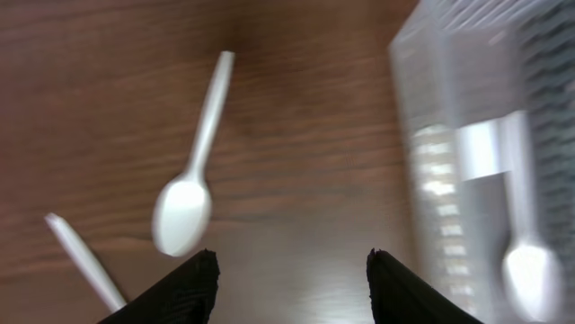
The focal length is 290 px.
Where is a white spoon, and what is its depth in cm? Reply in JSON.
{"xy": [182, 211], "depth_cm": 23.7}
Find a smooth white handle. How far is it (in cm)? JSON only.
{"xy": [214, 102], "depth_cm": 23.8}
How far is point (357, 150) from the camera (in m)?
0.244
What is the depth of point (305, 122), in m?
0.242
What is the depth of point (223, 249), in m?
0.244
